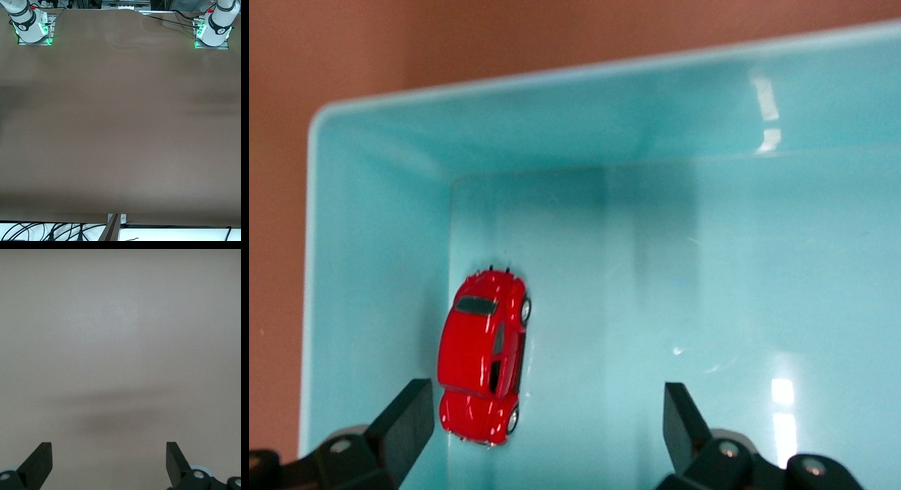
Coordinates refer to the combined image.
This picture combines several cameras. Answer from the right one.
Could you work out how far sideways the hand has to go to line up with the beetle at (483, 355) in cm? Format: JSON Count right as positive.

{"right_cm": -4.2}

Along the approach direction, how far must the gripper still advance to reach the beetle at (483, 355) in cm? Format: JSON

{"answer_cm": 6.0}

